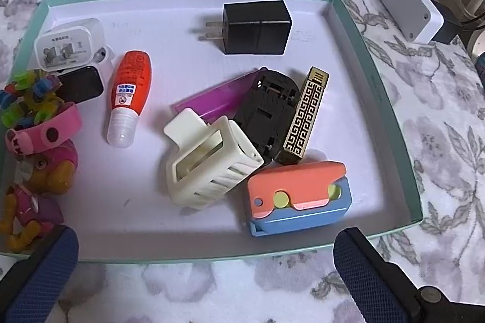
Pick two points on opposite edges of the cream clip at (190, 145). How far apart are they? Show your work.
Actual span ≈ 5.4 cm
Opposite edges: (170, 121), (228, 191)
Apparent span = sqrt((228 - 170)^2 + (191 - 121)^2) = 91 px
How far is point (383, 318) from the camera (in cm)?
6.5
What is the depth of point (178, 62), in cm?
24.5
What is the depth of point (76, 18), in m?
0.27
